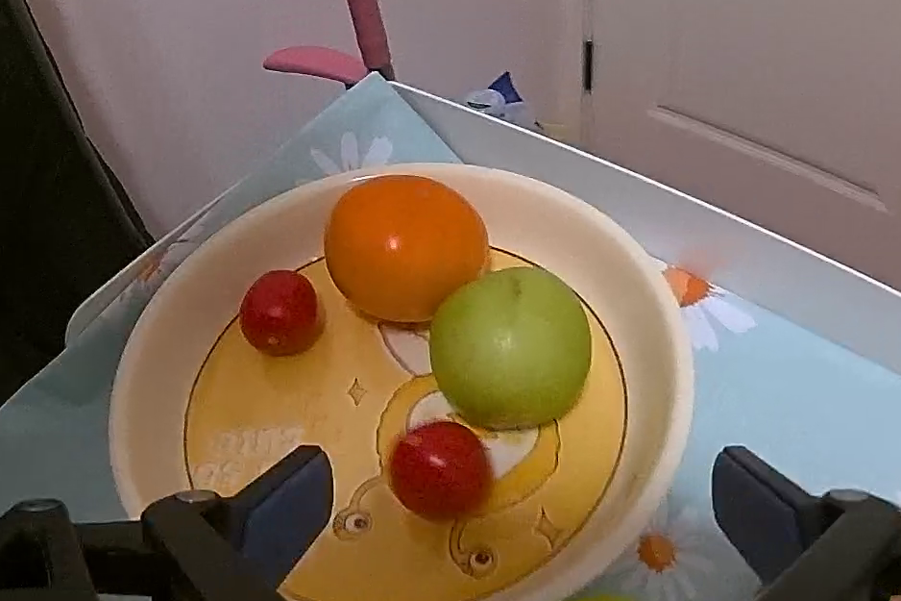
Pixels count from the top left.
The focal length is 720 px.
The green apple near (509,340) has a depth from the camera of 21.4 cm.
The small red fruit near (280,310) is at a depth of 25.4 cm.
Edge to edge, the green apple near (509,340) spans 5.0 cm.
